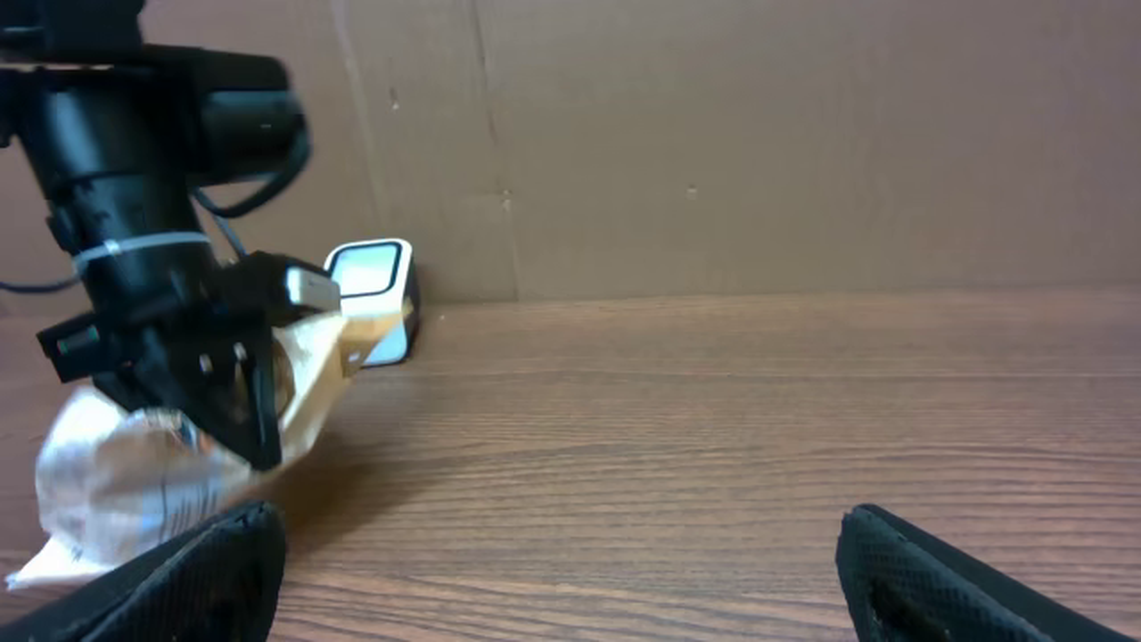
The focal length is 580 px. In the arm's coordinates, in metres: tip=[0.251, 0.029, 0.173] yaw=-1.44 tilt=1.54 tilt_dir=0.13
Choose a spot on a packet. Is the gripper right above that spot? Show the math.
Packet: at (107, 491)
Where the gripper would land: below the picture
Gap right in the picture: about -0.217 m
Gap up in the picture: about 0.126 m
Picture right, in the arm's axes = (cos(yaw), sin(yaw)) = (cos(-1.44), sin(-1.44)) = (0.130, -0.991)
Picture up, in the arm's axes = (-sin(yaw), cos(yaw)) = (0.991, 0.130)
Move = gap right * picture right + gap up * picture up = -0.217 * (0.130, -0.991) + 0.126 * (0.991, 0.130) = (0.097, 0.231) m
Goal = tip + move = (0.251, 0.029) + (0.097, 0.231) = (0.348, 0.260) m
Distance to move = sqrt(0.097^2 + 0.231^2) = 0.251 m
Lined up (within 0.02 m)? 0.251 >= 0.02, so no
